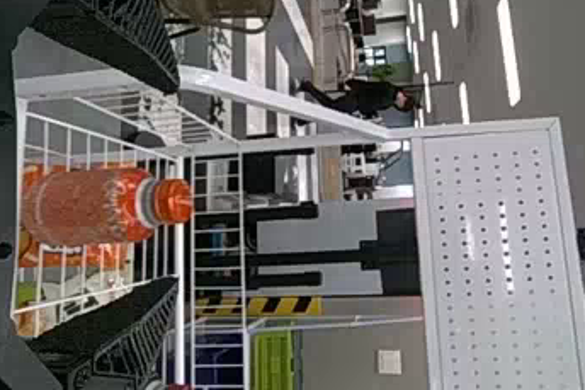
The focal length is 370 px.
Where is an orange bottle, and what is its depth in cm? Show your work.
Pixel: (106, 206)
Edge pixels: (104, 169), (109, 242)
Span in the image = √((109 − 104)² + (242 − 169)²) = 73 px
Real span ≈ 6.1 cm
Depth = focal length × real span / span in the image = 370 × 6.1 / 73 = 30.9 cm
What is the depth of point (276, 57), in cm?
451.8
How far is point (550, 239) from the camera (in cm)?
45.9
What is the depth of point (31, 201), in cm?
30.7
